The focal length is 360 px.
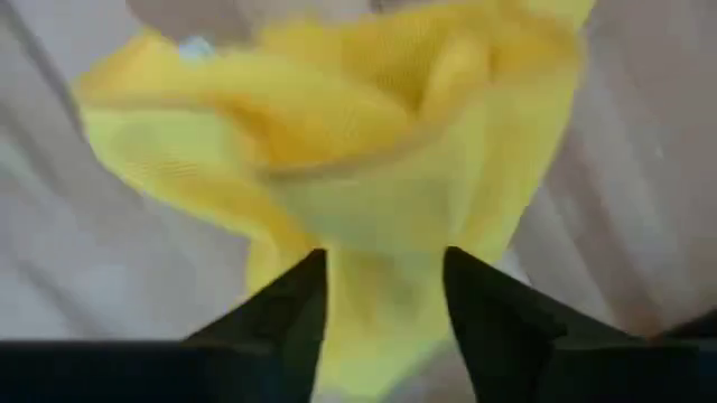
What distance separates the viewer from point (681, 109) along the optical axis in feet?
0.523

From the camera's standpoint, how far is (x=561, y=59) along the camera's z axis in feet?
0.507

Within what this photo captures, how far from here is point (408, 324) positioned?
0.166 m

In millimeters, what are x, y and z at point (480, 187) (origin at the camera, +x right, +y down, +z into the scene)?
(53, -6, 160)

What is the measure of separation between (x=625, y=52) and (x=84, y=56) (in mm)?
246

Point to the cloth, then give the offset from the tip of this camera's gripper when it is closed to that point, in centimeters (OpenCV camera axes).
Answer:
[385, 297], offset (0.1, 2.4, 5.3)

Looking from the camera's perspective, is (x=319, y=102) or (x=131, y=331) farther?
(x=131, y=331)

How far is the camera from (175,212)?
18.5 centimetres

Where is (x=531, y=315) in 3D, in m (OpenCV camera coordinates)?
(0.031, 0.021, 0.066)

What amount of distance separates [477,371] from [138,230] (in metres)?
0.177

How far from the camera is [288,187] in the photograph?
0.496ft

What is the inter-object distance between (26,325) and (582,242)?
0.295m

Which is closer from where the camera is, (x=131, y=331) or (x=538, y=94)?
(x=538, y=94)

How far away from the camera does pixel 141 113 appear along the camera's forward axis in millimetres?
154

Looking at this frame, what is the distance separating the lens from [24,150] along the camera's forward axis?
18.0cm

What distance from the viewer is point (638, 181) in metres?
0.166

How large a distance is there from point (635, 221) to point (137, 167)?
229 mm
